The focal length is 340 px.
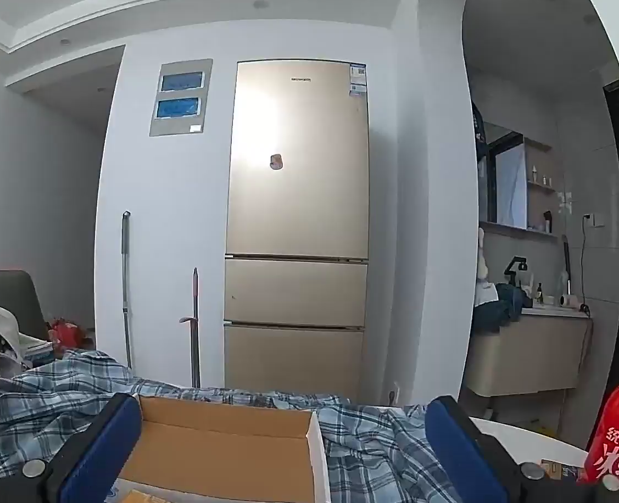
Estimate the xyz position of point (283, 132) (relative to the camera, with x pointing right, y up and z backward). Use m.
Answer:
(-0.093, 0.457, -1.230)

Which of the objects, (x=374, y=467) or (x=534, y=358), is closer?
(x=374, y=467)

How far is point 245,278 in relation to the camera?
121.7 centimetres

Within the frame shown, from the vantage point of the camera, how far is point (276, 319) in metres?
1.216

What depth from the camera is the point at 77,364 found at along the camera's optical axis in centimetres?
45.4

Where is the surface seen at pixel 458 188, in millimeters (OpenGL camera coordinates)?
(631, 282, -1319)

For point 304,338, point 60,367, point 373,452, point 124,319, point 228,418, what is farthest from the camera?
point 124,319

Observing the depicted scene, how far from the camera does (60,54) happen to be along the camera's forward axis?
5.593 ft

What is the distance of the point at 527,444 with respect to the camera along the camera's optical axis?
1.156ft

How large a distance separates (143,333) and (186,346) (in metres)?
0.272

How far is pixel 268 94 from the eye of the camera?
1231mm

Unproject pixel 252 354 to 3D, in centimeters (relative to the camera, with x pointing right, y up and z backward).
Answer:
(-21.0, -38.3, -120.7)

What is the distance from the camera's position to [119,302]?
1693mm

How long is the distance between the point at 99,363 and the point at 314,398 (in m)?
0.393

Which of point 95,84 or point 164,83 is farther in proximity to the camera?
point 95,84

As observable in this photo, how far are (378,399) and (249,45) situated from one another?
220.0 centimetres

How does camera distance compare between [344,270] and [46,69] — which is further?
[46,69]

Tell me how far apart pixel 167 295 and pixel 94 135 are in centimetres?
275.2

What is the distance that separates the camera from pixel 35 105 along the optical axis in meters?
2.169

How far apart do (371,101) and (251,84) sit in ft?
2.635

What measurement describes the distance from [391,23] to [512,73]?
2.817ft

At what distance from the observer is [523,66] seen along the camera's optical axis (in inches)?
63.82

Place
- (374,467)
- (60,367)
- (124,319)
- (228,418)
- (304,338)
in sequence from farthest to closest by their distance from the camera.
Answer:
(124,319) → (304,338) → (60,367) → (228,418) → (374,467)
